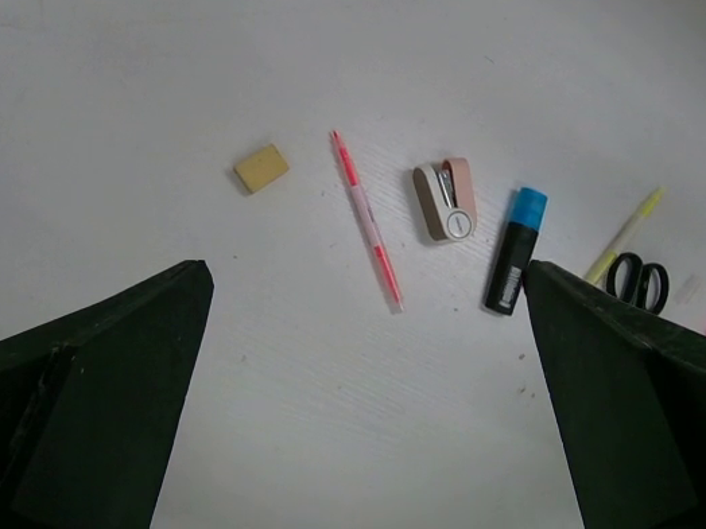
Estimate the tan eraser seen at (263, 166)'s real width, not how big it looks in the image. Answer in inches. 0.9 inches
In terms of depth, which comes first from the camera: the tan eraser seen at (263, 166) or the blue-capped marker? The tan eraser
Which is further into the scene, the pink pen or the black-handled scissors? The black-handled scissors
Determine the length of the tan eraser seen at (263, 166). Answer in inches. 1.3 inches
